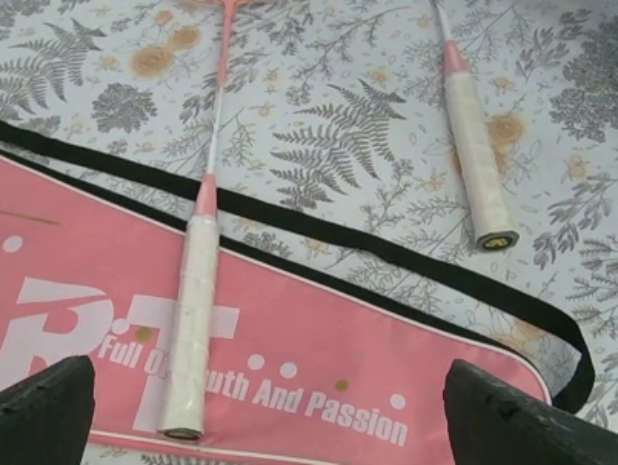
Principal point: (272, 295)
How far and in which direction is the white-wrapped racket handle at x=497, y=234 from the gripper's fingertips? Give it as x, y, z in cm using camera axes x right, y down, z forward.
16.5, -6.3, 28.6

